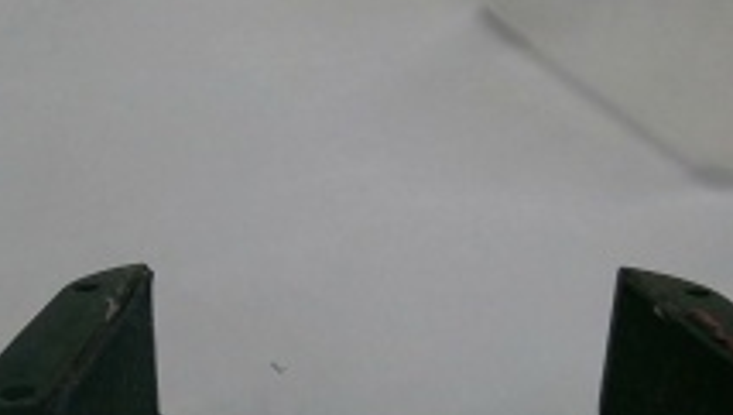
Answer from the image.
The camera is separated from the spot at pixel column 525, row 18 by 28.0 cm.
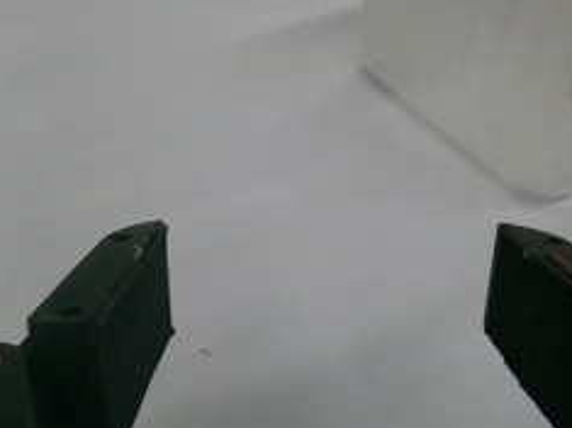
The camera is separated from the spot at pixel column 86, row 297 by 7.3 cm.
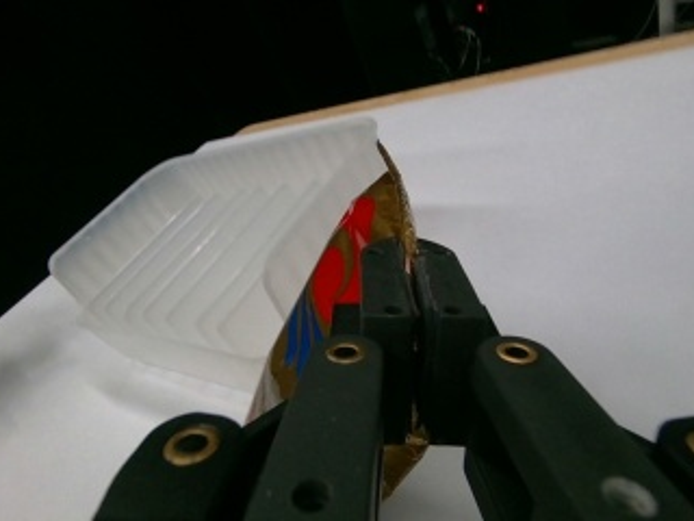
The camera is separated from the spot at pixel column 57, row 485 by 29.7 cm.
